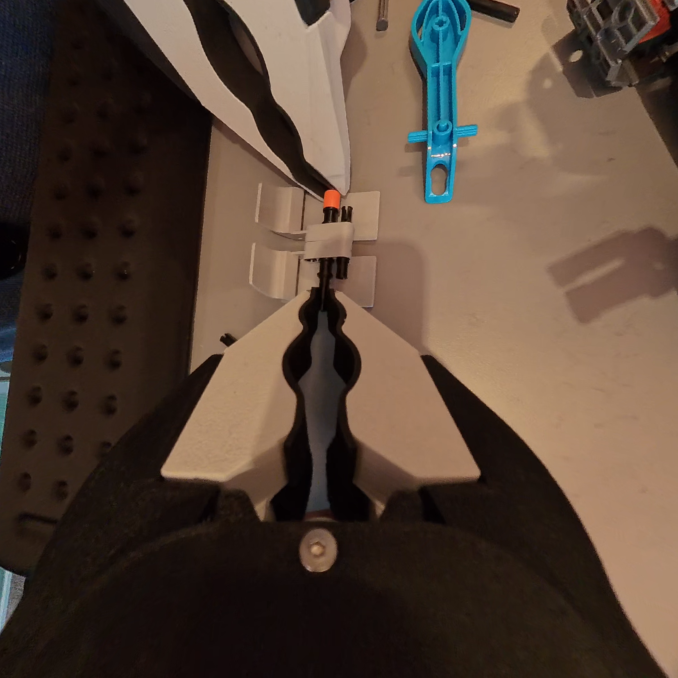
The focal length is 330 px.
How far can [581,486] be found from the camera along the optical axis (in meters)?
0.136

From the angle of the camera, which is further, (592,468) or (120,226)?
(120,226)

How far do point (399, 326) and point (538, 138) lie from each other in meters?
0.101

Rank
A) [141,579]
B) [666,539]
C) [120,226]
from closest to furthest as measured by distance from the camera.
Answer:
[141,579], [666,539], [120,226]

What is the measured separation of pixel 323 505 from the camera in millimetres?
153

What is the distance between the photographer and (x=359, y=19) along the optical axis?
161 mm

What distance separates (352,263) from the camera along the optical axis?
15.4cm

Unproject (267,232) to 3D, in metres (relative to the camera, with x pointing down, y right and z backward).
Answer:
(-0.055, -0.038, -0.164)

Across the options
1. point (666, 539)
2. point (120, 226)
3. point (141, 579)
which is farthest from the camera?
point (120, 226)

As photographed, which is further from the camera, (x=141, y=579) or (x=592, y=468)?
(x=592, y=468)

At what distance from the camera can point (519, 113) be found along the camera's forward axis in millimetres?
146

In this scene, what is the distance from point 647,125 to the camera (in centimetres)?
13.7

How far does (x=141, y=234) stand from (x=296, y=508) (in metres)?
0.150

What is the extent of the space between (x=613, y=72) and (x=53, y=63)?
0.901 feet

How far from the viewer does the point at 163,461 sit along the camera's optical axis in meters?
0.065

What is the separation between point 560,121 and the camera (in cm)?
14.3

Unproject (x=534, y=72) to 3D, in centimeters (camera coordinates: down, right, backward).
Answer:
(-11.9, 8.5, -14.6)

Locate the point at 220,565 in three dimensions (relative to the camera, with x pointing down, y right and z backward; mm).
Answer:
(33, -18, -49)

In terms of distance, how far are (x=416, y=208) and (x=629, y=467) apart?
0.435ft

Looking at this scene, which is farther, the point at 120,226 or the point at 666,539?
the point at 120,226

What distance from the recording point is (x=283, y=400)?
0.080m

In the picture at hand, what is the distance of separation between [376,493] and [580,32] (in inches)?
7.35
